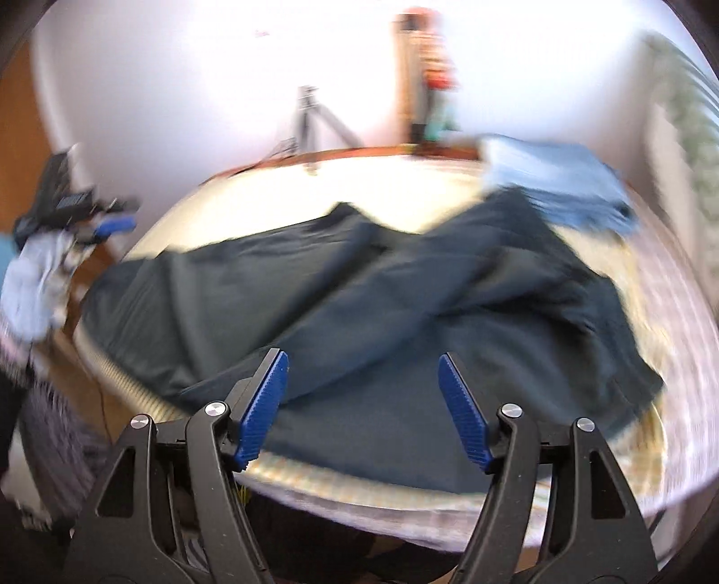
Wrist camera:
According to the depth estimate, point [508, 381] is 194 mm from the camera.
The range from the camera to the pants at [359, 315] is 246 mm.
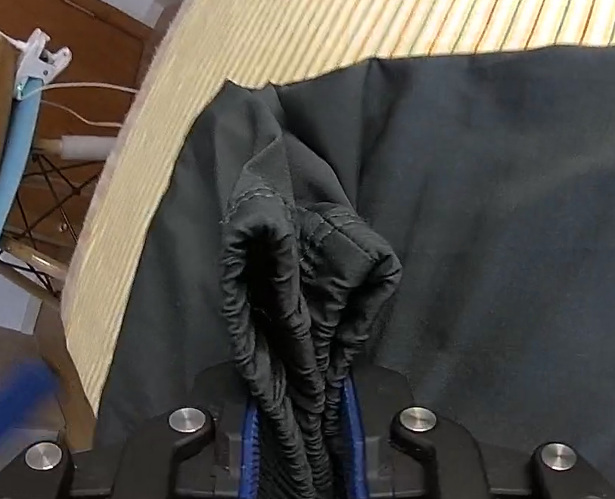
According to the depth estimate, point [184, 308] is 203 mm from the camera.
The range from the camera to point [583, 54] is 107 mm.
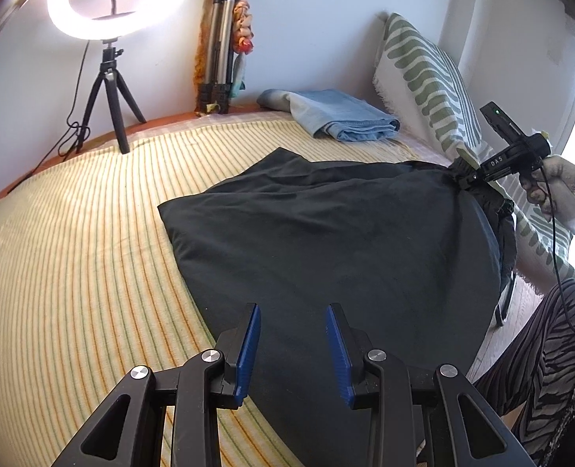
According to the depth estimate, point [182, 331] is 145 mm from the camera.
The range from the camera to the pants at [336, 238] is 216 mm.
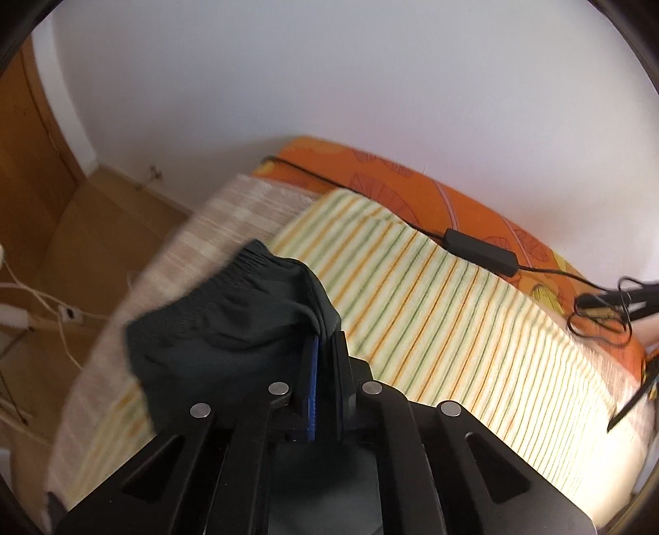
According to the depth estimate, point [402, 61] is 174 mm from the camera.
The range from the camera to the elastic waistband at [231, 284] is 154 mm.
